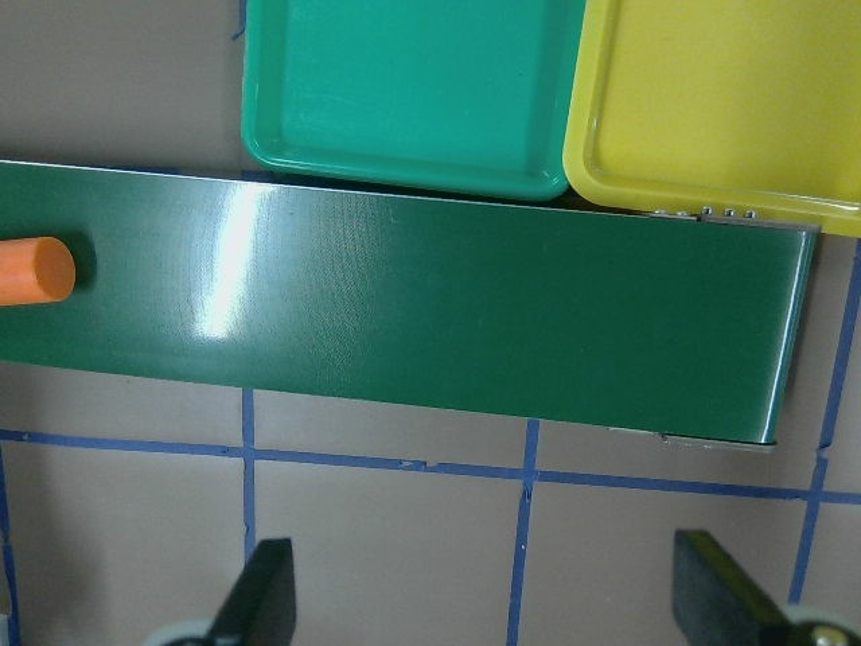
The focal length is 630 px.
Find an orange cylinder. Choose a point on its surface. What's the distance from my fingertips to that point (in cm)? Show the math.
Where the fingertips would meet: at (479, 548), depth ≈ 16.0 cm
Orange cylinder: at (36, 265), depth ≈ 42.1 cm
Forward = object depth - fingertip depth = 42.1 - 16.0 = 26.1 cm
Right of the fingertips ≈ -28.0 cm
Down from the fingertips ≈ -9.6 cm
Distance = √(forward² + right² + down²) = √(26.1² + (-28.0)² + (-9.6)²) = 39.5 cm
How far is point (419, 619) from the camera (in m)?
0.575
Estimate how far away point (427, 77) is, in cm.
47.4
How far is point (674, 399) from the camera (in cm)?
43.7
